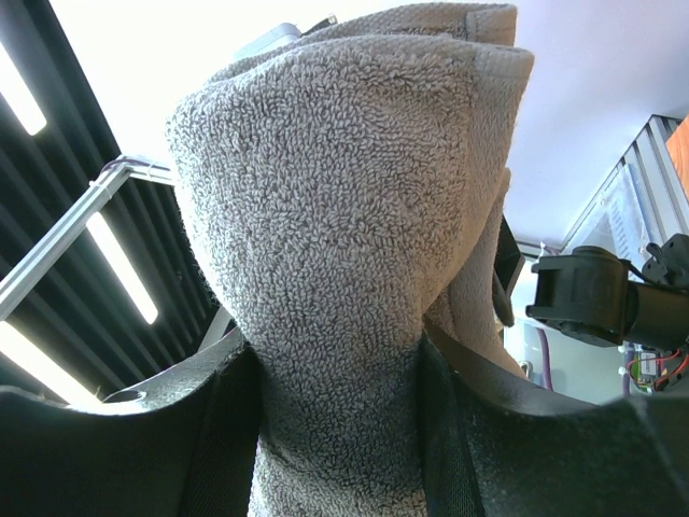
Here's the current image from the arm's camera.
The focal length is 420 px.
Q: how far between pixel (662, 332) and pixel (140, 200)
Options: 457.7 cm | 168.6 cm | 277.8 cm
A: 277.8 cm
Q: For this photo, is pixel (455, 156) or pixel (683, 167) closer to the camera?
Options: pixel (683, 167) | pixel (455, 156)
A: pixel (455, 156)
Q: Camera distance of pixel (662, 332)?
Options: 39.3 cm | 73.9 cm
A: 39.3 cm
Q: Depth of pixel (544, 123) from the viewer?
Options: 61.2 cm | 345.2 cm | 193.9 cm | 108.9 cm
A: 61.2 cm
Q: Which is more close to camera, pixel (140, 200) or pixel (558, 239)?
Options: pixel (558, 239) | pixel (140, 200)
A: pixel (558, 239)
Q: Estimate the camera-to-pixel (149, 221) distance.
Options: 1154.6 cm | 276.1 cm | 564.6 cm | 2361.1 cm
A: 276.1 cm
